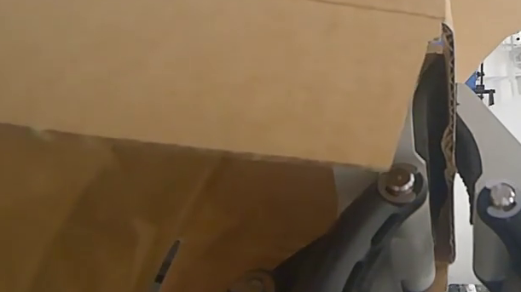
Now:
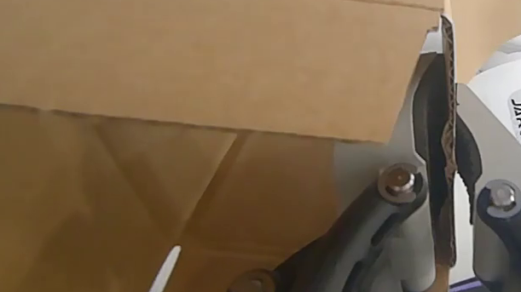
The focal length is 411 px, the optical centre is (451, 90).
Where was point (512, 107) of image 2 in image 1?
out of view
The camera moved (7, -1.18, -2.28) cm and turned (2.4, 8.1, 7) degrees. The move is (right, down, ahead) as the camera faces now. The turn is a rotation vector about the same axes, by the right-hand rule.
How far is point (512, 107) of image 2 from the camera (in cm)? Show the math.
Match in image 1: out of view, so can't triangulate
Estimated depth ≈ 44.1 cm
